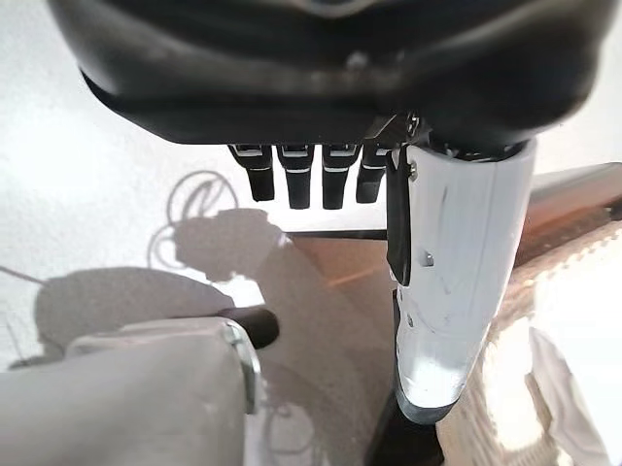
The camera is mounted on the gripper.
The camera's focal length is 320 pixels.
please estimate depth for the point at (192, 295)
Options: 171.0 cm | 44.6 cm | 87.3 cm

44.6 cm

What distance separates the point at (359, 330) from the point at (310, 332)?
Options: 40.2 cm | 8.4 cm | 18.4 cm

8.4 cm

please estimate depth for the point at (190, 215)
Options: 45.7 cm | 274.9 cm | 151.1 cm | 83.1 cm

45.7 cm

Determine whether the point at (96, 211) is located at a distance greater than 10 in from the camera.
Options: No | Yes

Yes

